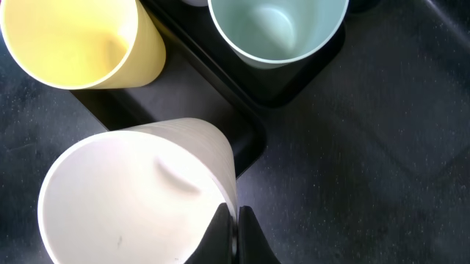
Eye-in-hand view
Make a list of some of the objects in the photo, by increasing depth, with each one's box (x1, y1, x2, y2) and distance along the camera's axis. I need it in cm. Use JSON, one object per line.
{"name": "yellow cup", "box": [0, 0, 166, 89], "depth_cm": 15.7}
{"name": "light green cup", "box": [209, 0, 349, 69], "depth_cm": 20.6}
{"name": "black tray", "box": [142, 0, 345, 107], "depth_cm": 21.1}
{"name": "black tray", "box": [72, 35, 265, 177], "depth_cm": 21.6}

